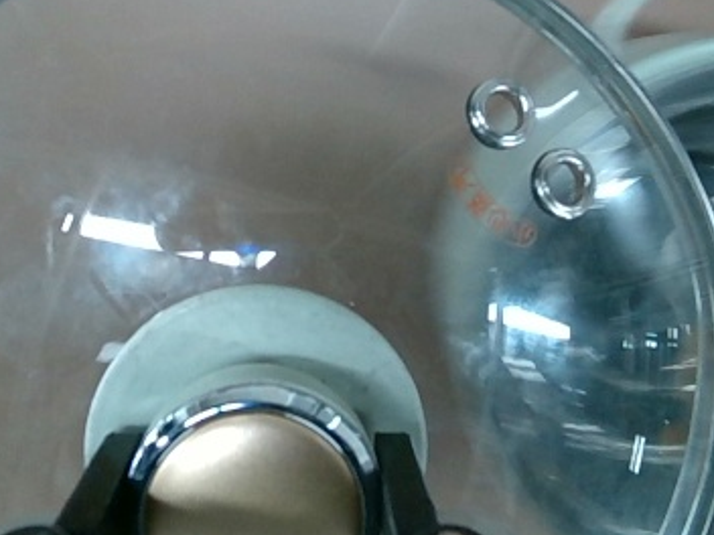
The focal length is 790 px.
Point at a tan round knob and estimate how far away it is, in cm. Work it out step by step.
Pixel: (252, 501)
Endpoints: (143, 517), (364, 517)
Size in pixels = 364 - 143 = 221 px
Real size ≈ 3.7 cm
Distance from the camera = focal length · real size / size in pixels = 790 · 3.7 / 221 = 13.2 cm
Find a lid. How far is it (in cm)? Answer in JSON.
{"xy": [175, 102], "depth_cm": 37.3}
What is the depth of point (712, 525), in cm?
18.4
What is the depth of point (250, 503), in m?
0.13
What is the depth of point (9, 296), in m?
0.20
